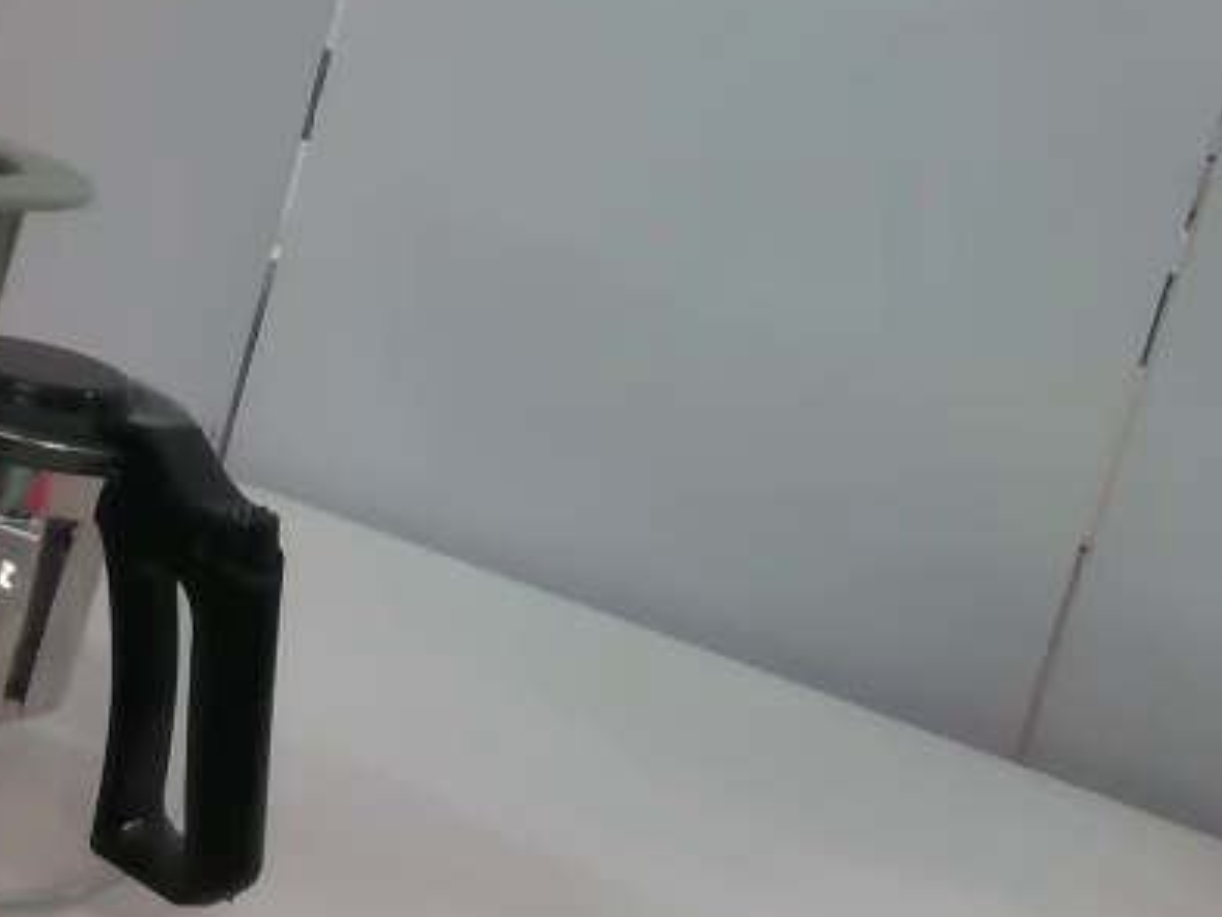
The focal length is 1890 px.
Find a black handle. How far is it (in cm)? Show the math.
Position in the image: (185, 533)
Endpoints: (183, 903), (192, 421)
Size in pixels = √((192 - 183)² + (903 - 421)²) = 482 px
True size ≈ 11.1 cm
Depth = focal length × true size / size in pixels = 1890 × 11.1 / 482 = 43.5 cm
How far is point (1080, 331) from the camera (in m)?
0.82
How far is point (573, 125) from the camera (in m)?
0.85
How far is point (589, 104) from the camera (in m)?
0.85
